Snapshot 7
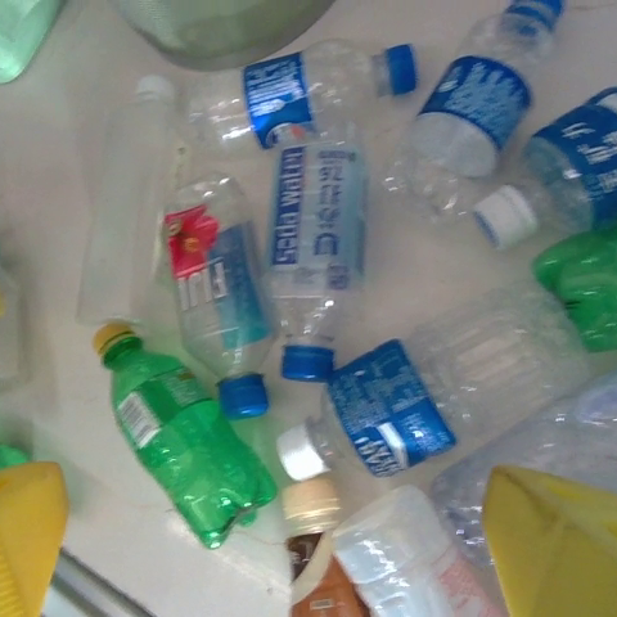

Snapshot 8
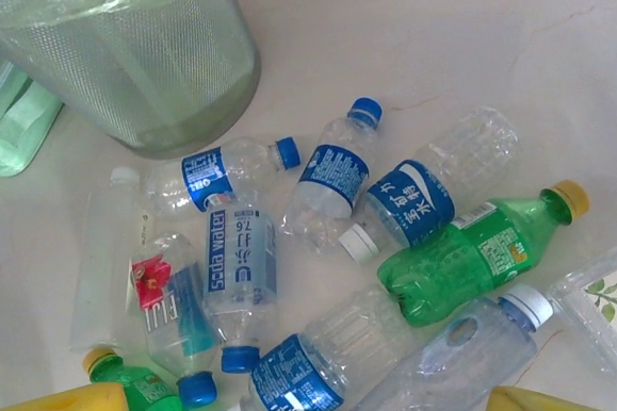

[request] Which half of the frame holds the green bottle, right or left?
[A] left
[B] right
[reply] B
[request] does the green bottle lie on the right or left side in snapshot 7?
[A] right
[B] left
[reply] B
